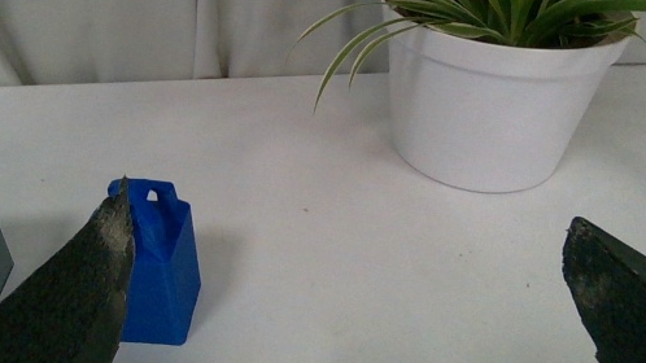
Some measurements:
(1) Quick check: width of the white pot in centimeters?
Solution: ~14.1cm.
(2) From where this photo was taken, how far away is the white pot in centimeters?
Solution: ~34.7cm.
